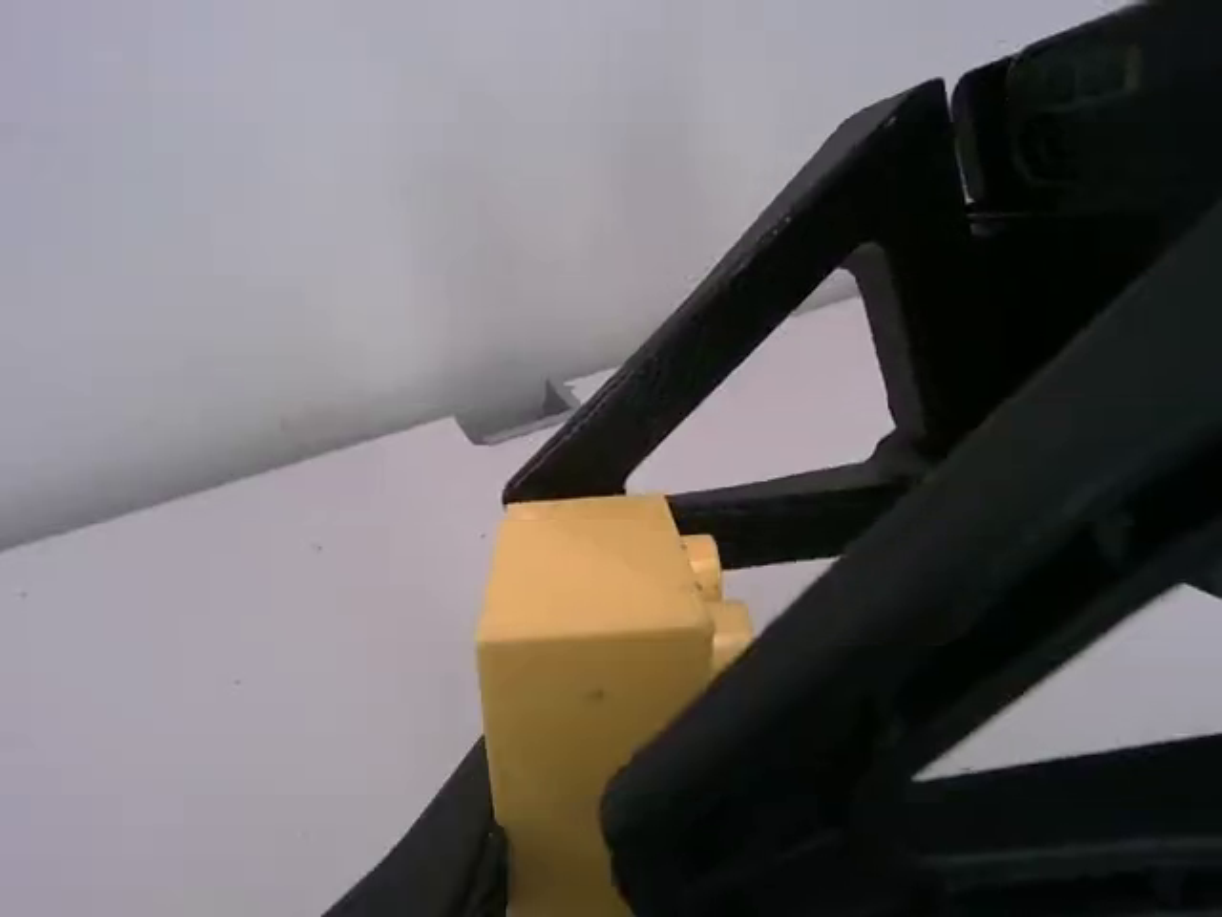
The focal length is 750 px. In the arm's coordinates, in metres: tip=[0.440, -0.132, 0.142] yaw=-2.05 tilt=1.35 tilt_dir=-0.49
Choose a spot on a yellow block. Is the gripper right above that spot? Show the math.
Yellow block: at (594, 709)
Going straight down, the gripper lands at: (631, 736)
Error right in the picture ≈ -0.005 m
Error up in the picture ≈ -0.015 m (as if seen from straight overhead; perspective puts the point's pixel above the landing spot)
Picture right, in the arm's axes = (cos(yaw), sin(yaw)) = (cos(-2.05), sin(-2.05)) = (-0.461, -0.887)
Picture up, in the arm's axes = (-sin(yaw), cos(yaw)) = (0.887, -0.461)
Move = error right * picture right + error up * picture up = -0.005 * (-0.461, -0.887) + (-0.015) * (0.887, -0.461) = (-0.011, 0.011) m
Target = tip + move = (0.440, -0.132) + (-0.011, 0.011) = (0.429, -0.121) m
Distance to move = sqrt((-0.011)^2 + 0.011^2) = 0.016 m
Lined up (within 0.02 m)? 0.016 < 0.02, so yes
